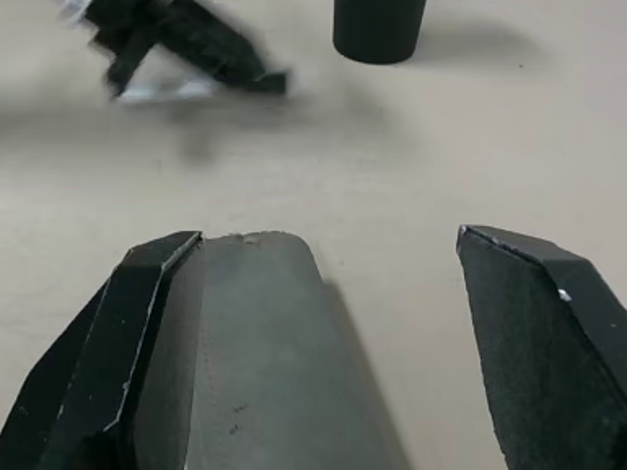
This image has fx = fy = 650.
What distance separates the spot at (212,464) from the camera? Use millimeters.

I'd estimate 175 millimeters.

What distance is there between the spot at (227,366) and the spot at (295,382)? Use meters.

About 0.022 meters, straight-line.

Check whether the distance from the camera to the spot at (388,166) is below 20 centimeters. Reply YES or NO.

NO.

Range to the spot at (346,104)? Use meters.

It's 0.391 meters away.

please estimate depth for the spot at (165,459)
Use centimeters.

7.4 centimeters, roughly.

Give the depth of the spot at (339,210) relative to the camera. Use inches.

Its depth is about 12.2 inches.

